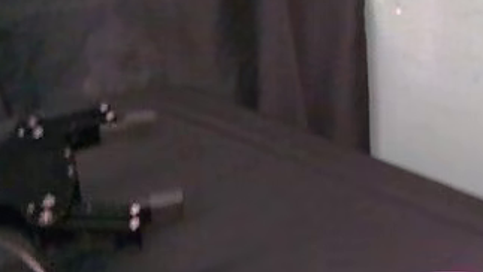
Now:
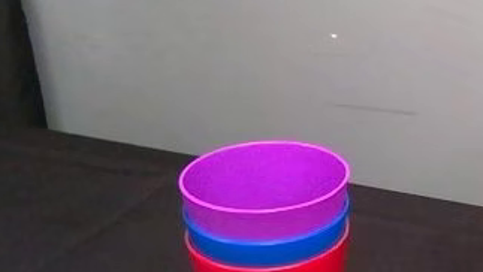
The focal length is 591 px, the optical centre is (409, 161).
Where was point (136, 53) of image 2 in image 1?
[456, 75]
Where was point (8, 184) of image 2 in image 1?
[370, 226]
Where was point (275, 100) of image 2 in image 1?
out of view
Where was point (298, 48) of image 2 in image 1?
out of view
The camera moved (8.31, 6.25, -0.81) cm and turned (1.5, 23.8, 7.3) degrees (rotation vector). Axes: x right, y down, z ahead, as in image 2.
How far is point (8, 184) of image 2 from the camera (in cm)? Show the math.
Same point in image 1: (370, 226)
Lens distortion: too large to triangulate
Depth ~ 42.8 cm
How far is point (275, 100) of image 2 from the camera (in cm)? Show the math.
Same point in image 1: out of view, so can't triangulate
Depth ~ 78.4 cm
